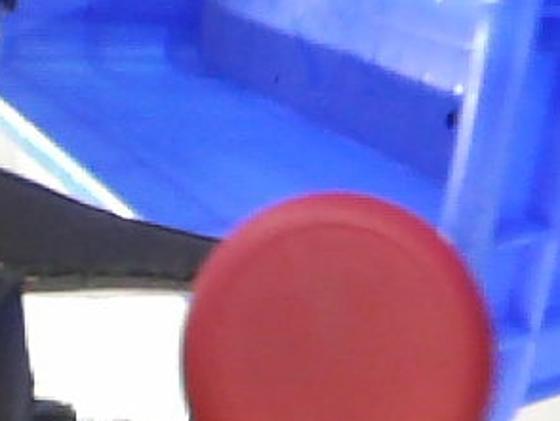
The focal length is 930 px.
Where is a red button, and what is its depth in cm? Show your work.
Location: (338, 341)
Edges: (186, 391), (488, 326)
Size in pixels = √((488 - 186)² + (391 - 326)²) = 309 px
Real size ≈ 4.0 cm
Distance = focal length × real size / size in pixels = 930 × 4.0 / 309 = 12.0 cm
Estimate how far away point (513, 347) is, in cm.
20.7
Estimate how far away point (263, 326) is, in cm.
12.0
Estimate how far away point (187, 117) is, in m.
0.491
